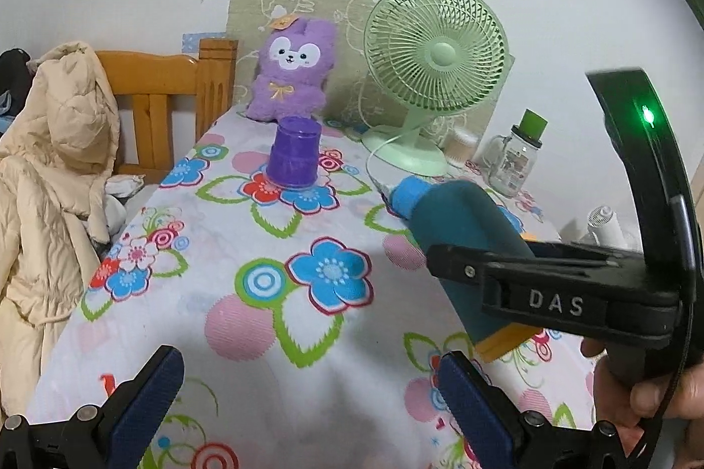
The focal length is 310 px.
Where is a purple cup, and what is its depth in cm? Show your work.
Pixel: (292, 167)
Endpoints: (271, 150), (319, 154)
Size in the image = √((319 − 271)² + (154 − 150)²) = 48 px
True size ≈ 5.8 cm
Distance = focal length × true size ÷ size in the image = 310 × 5.8 ÷ 48 = 37.5 cm
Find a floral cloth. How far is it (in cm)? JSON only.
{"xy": [309, 433], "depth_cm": 18.5}
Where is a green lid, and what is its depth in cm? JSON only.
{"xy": [533, 124], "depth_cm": 42.9}
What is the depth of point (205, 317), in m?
0.23
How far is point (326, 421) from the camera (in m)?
0.19
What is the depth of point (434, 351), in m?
0.25
